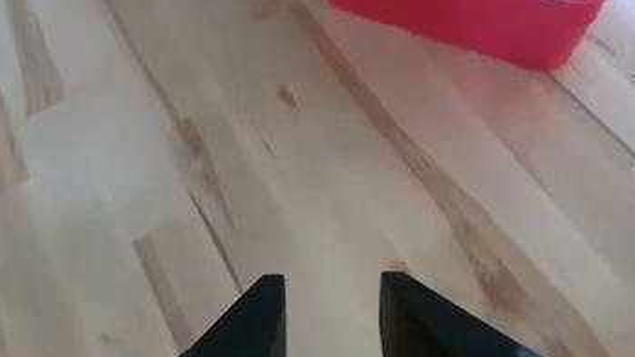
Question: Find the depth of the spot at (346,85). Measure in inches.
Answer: 15.4 inches

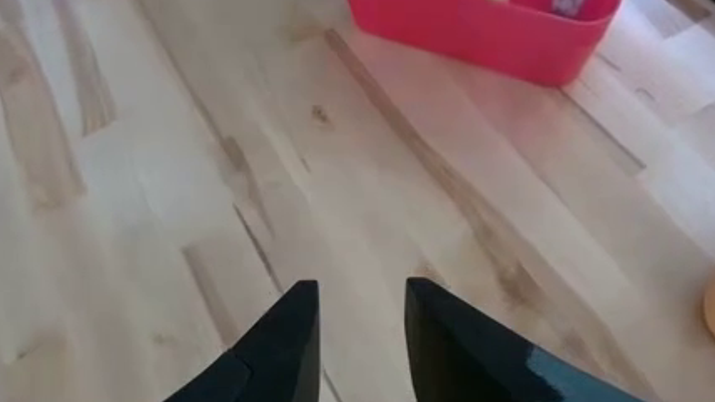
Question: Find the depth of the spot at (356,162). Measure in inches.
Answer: 14.4 inches

